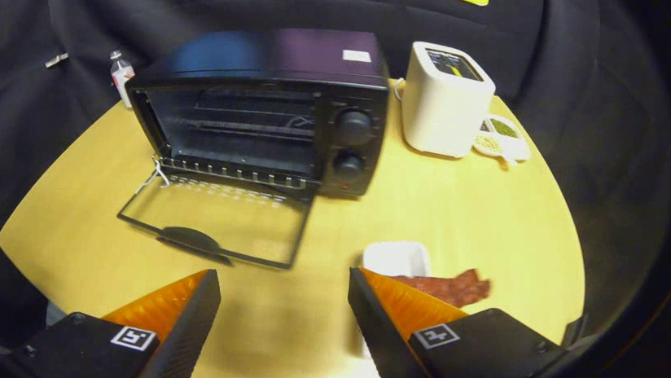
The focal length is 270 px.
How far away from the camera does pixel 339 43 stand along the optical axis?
0.311 meters

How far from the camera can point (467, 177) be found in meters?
0.413

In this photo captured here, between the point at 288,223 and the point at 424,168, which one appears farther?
the point at 424,168

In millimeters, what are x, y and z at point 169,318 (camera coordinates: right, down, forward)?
(-64, 65, 83)

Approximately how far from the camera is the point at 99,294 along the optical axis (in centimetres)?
24.1

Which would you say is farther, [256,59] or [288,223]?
[288,223]

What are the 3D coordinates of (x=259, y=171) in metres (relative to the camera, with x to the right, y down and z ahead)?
(-0.100, -0.026, 0.342)

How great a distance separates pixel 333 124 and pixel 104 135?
0.621 meters

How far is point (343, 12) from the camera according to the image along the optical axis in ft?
1.898

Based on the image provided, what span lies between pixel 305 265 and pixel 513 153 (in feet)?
1.503

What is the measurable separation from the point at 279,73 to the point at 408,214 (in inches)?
10.42

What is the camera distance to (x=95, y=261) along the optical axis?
274 mm

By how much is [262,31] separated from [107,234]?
1.526ft

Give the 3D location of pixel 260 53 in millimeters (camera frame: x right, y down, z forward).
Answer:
(-87, -195, 284)

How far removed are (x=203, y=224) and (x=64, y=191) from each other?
0.390 metres

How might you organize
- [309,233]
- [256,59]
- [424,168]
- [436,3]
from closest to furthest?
1. [256,59]
2. [309,233]
3. [424,168]
4. [436,3]

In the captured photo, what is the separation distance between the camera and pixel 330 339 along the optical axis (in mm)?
250

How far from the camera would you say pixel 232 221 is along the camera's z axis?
0.346 m

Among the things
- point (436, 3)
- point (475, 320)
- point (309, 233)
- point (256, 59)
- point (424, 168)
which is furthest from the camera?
point (436, 3)

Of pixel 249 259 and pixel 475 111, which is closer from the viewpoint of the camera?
pixel 249 259

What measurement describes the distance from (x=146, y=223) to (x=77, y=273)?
172 millimetres

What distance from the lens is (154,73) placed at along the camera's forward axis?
0.851 feet

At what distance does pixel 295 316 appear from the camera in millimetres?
268
